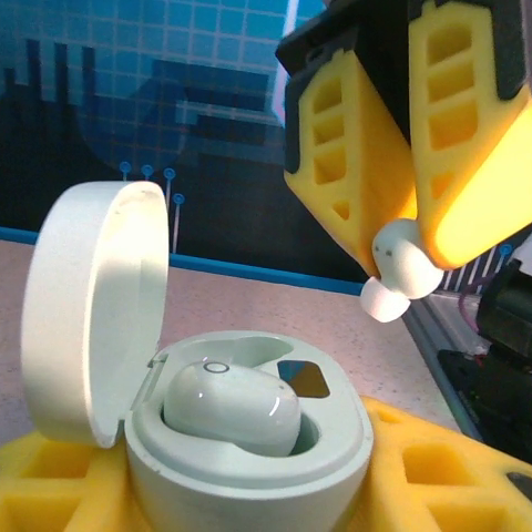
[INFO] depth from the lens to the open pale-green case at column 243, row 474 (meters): 0.053
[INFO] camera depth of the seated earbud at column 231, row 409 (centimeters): 6.1
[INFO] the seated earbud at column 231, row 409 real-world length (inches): 0.8
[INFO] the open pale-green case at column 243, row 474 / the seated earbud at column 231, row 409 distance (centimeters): 1.0
